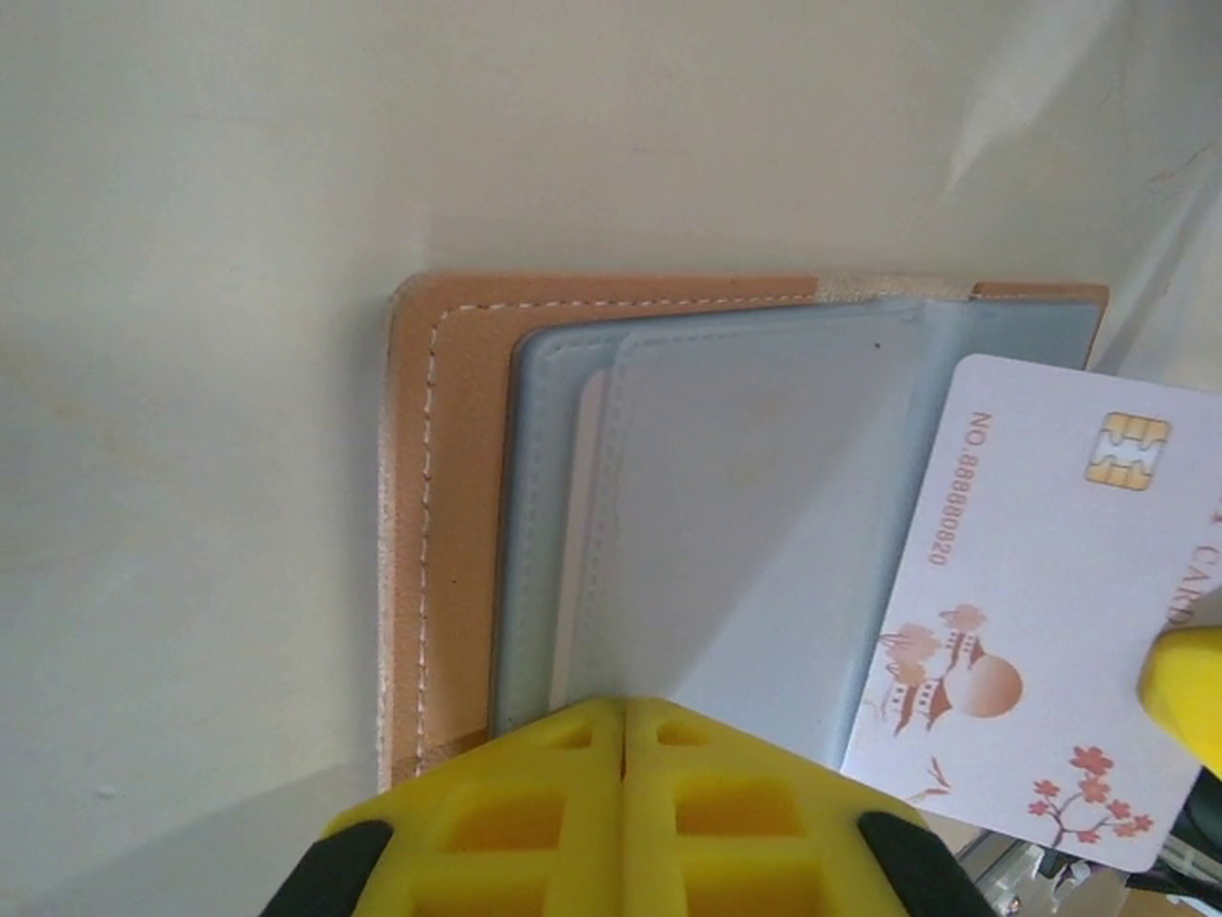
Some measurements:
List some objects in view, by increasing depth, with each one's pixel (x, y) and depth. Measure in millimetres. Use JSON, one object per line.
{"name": "brown leather wallet", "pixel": [453, 339], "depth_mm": 67}
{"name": "light blue card holder", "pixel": [709, 514], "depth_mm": 94}

